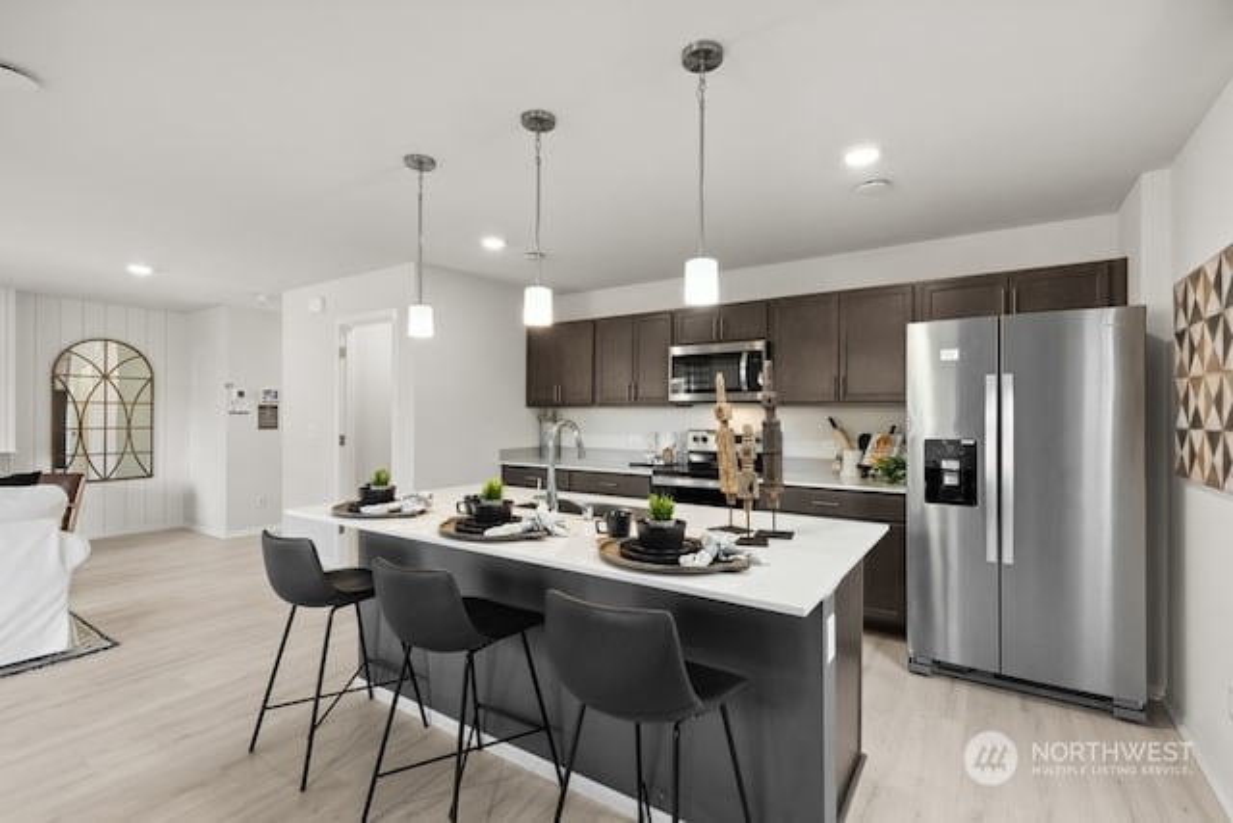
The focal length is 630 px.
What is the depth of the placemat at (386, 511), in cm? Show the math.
Edges: (331, 511), (428, 510)
True size ≈ 39.1 cm
Apparent size = √((428 − 331)² + (511 − 510)²) = 97 px
Distance from the camera = focal length × true size ÷ apparent size = 630 × 39.1 ÷ 97 = 253.9 cm
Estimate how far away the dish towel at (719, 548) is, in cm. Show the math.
Edges: (678, 562), (759, 557)
True size ≈ 22.9 cm
Apparent size = √((759 − 678)² + (562 − 557)²) = 81 px
Distance from the camera = focal length × true size ÷ apparent size = 630 × 22.9 ÷ 81 = 178.1 cm
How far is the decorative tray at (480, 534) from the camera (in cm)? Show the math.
Edges: (438, 527), (548, 536)
True size ≈ 37.7 cm
Apparent size = √((548 − 438)² + (536 − 527)²) = 110 px
Distance from the camera = focal length × true size ÷ apparent size = 630 × 37.7 ÷ 110 = 215.9 cm
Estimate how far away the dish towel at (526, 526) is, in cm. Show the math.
Edges: (483, 531), (567, 528)
True size ≈ 29.3 cm
Apparent size = √((567 − 483)² + (531 − 528)²) = 84 px
Distance from the camera = focal length × true size ÷ apparent size = 630 × 29.3 ÷ 84 = 219.8 cm
